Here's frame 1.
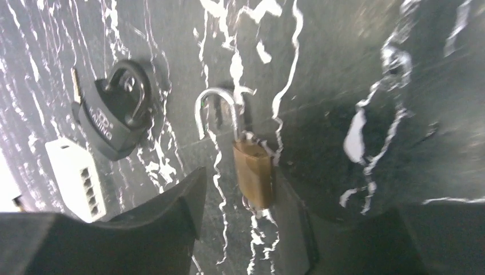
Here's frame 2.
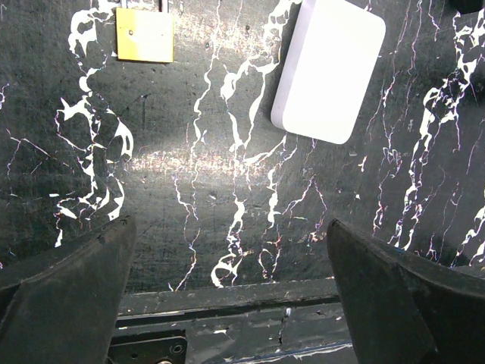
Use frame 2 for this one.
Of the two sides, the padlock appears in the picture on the left.
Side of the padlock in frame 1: left.
